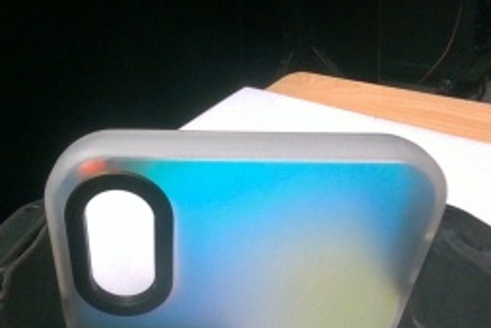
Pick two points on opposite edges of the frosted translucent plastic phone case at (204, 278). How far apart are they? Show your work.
Real size ≈ 6.6 cm
Endpoints: (59, 276), (412, 283)
Size in the image = √((412 − 59)² + (283 − 276)²) = 353 px
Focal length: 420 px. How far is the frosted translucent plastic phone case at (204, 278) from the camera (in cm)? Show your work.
Distance from the camera = focal length × real size ÷ size in the image = 420 × 6.6 ÷ 353 = 7.9 cm
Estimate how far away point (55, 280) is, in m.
0.082
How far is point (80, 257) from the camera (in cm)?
7.7
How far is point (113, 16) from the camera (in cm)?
106.3
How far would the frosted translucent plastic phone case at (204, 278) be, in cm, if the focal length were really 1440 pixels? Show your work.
Distance from the camera = focal length × real size ÷ size in the image = 1440 × 6.6 ÷ 353 = 26.9 cm
